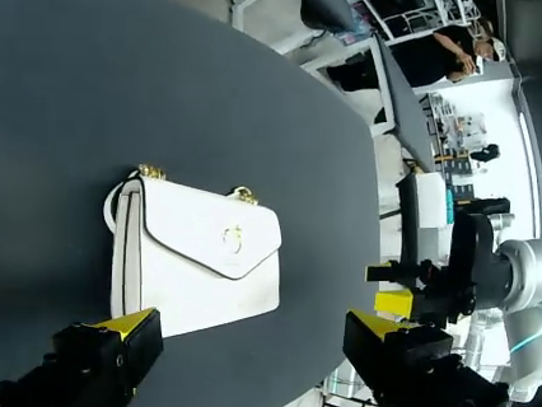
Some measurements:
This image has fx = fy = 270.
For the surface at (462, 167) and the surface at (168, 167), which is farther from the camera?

surface at (462, 167)

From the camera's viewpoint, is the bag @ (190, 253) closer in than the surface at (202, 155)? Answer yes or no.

Yes.

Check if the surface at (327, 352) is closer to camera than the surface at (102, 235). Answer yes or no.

No.

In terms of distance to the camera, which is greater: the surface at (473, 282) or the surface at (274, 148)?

surface at (274, 148)

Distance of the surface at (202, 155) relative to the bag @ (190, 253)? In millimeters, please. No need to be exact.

158

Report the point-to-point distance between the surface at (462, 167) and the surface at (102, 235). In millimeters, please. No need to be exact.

5569

